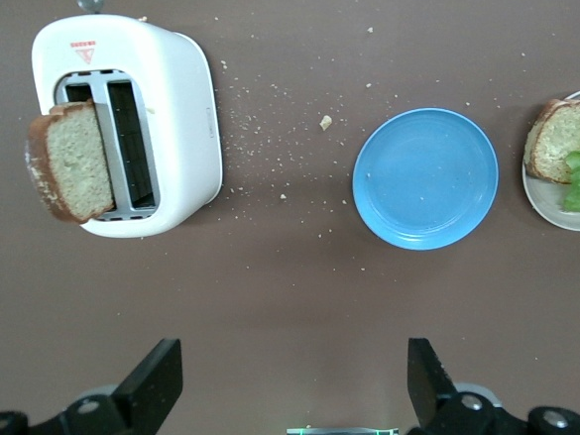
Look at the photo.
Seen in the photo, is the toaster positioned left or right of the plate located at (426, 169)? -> left
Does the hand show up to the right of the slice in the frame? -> Yep.
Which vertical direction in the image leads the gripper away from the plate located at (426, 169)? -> down
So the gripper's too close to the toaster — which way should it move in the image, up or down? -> down
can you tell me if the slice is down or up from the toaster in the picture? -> down
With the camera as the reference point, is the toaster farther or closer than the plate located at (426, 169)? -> closer
